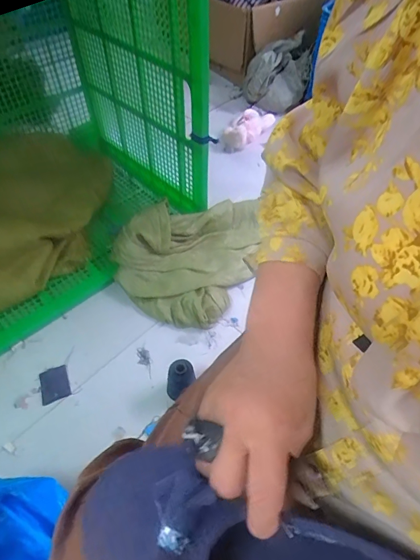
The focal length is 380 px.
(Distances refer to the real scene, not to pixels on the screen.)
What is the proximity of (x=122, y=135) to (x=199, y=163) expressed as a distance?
15.41 inches

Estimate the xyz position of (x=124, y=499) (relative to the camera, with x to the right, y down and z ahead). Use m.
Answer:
(-0.057, 0.148, 0.257)

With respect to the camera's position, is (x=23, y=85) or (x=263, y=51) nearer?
(x=23, y=85)

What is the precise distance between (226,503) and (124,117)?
1.203 meters

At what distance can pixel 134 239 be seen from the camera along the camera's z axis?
1.013 metres

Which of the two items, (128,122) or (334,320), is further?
(128,122)

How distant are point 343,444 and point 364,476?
2.4 centimetres

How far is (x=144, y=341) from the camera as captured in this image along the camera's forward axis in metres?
0.941

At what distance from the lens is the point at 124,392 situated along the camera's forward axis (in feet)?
2.842

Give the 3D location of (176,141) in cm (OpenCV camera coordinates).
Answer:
(-9.3, -38.6, 106.5)

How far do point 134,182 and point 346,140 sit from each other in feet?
3.669

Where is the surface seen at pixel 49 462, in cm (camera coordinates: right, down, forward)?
(-32.7, 37.4, 77.9)

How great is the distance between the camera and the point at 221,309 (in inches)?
38.36

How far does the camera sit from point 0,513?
2.024ft

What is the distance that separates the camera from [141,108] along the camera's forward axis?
3.645ft

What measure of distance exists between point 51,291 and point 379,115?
0.948m

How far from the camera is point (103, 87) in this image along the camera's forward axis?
116.8 cm

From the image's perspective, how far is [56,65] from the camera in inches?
45.82

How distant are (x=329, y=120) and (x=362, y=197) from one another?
0.083m

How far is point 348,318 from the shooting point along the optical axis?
287 millimetres

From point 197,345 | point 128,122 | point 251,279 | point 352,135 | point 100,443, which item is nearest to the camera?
point 352,135

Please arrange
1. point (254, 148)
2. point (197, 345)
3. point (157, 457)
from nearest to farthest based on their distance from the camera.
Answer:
point (157, 457), point (197, 345), point (254, 148)

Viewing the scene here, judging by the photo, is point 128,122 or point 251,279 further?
point 128,122
